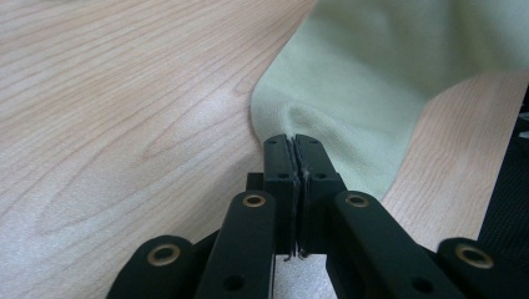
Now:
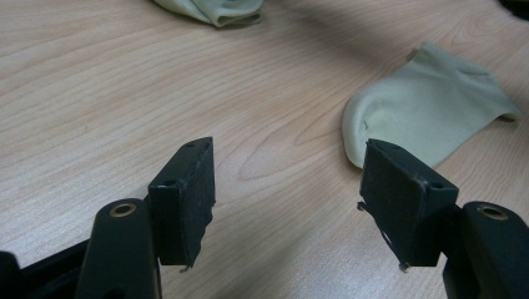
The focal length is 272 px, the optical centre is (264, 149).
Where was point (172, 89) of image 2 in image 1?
out of view
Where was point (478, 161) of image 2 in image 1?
[414, 139]
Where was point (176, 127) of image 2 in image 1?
out of view
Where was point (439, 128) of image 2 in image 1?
[366, 101]
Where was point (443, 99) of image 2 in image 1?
[373, 59]
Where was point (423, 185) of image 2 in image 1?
on the gripper
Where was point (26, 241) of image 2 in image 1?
out of view
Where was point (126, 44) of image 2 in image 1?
out of view
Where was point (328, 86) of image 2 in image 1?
[212, 59]
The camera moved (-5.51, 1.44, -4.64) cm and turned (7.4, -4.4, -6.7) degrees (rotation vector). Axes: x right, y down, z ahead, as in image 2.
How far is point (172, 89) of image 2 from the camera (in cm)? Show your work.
Same point in image 1: out of view, so can't triangulate
Estimated depth ≈ 15.4 cm
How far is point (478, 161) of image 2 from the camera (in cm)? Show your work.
Same point in image 1: (414, 139)
Lens distortion: small
Corrected for the turn = (414, 139) rotated by (-7.4, 4.4, 6.7) degrees = (442, 194)
Disparity in x = 442 − 478 = -36 px
Pixels from centre = 442 − 264 = 178 px
Depth = (focal length × move right − pixels from centre × move ahead) ÷ disparity = (272 × (-5.51) − 178 × (-4.64)) ÷ (-36) = (-1498.72 − (-825.92)) ÷ (-36) = -672.8 ÷ (-36) = 18.7 cm
